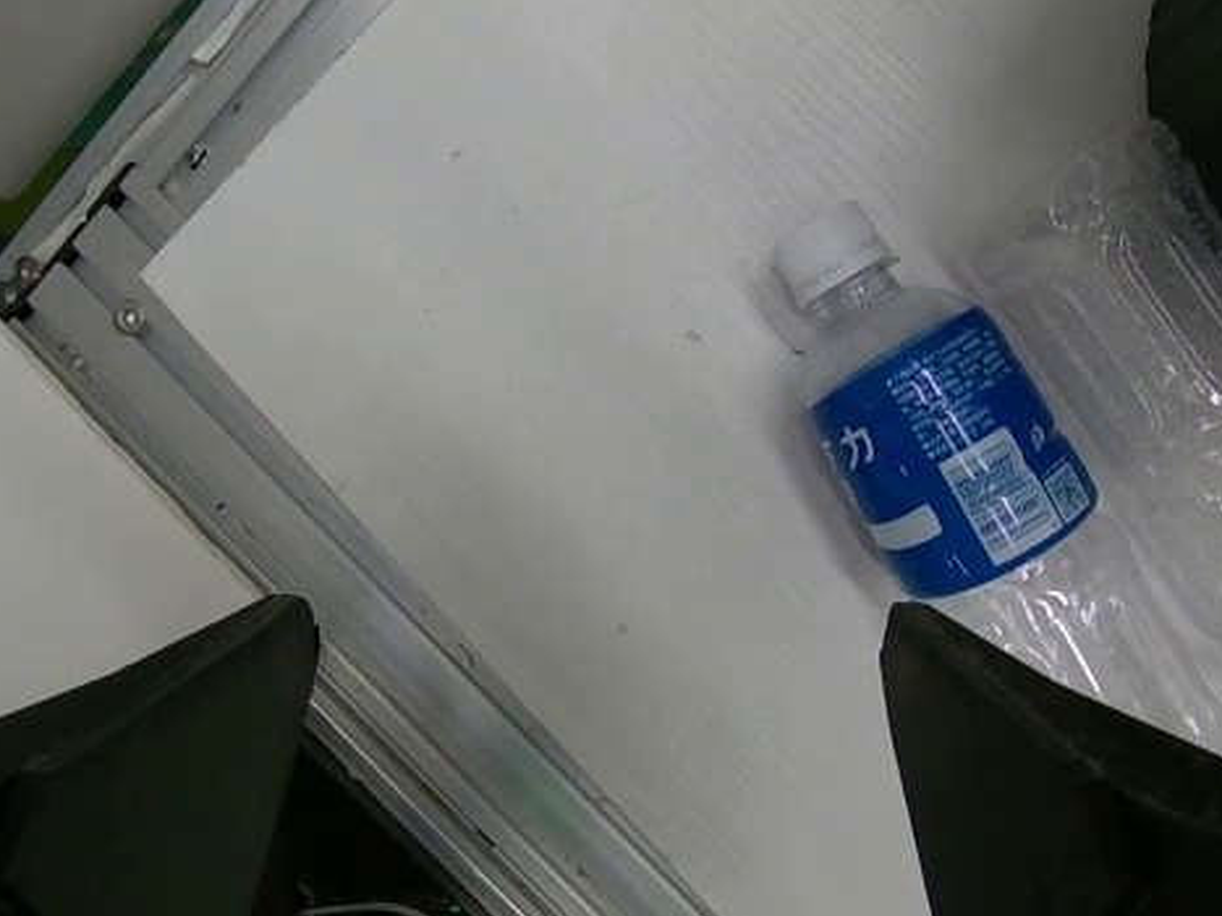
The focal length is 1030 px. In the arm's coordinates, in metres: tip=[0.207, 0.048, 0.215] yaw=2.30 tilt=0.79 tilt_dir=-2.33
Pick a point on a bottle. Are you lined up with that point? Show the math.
Bottle: pixel (959, 472)
Where the gripper would land if lowered vertically: (672, 496)
Error right in the picture ≈ 0.082 m
Error up in the picture ≈ 0.012 m
Picture right, in the arm's axes = (cos(yaw), sin(yaw)) = (cos(2.30), sin(2.30)) = (-0.666, 0.746)
Picture up, in the arm's axes = (-sin(yaw), cos(yaw)) = (-0.746, -0.666)
Move = error right × picture right + error up × picture up = 0.082 × (-0.666, 0.746) + 0.012 × (-0.746, -0.666) = (-0.064, 0.053) m
Target = tip + move = (0.207, 0.048) + (-0.064, 0.053) = (0.143, 0.101) m
Length of the move = √((-0.064)² + 0.053²) = 0.083 m
Lined up (within 0.02 m)? 0.083 ≥ 0.02, so no
